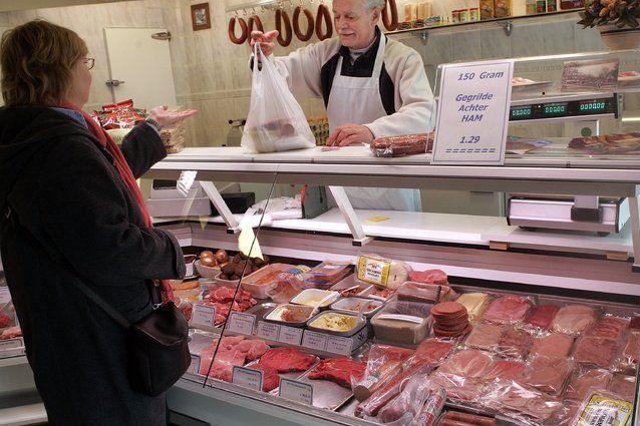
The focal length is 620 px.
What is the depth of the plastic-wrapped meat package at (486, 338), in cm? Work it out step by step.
Opposite edges: (468, 334), (499, 340)
Physical span ≈ 12.4 cm
Apparent span = √((499 - 468)² + (340 - 334)²) = 32 px
Depth = focal length · physical span / apparent span = 620 · 12.4 / 32 = 240.2 cm
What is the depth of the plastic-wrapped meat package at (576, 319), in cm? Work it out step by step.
Opposite edges: (552, 319), (595, 319)
Physical span ≈ 16.3 cm
Apparent span = 595 - 552 = 43 px
Depth = focal length · physical span / apparent span = 620 · 16.3 / 43 = 235.0 cm
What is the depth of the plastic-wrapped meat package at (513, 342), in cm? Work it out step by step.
Opposite edges: (498, 342), (533, 342)
Physical span ≈ 13.2 cm
Apparent span = 533 - 498 = 35 px
Depth = focal length · physical span / apparent span = 620 · 13.2 / 35 = 233.8 cm
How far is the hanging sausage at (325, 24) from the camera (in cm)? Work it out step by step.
Opposite edges: (321, 4), (321, 40)
Physical span ≈ 40.2 cm
Apparent span = 40 - 4 = 36 px
Depth = focal length · physical span / apparent span = 620 · 40.2 / 36 = 692.3 cm
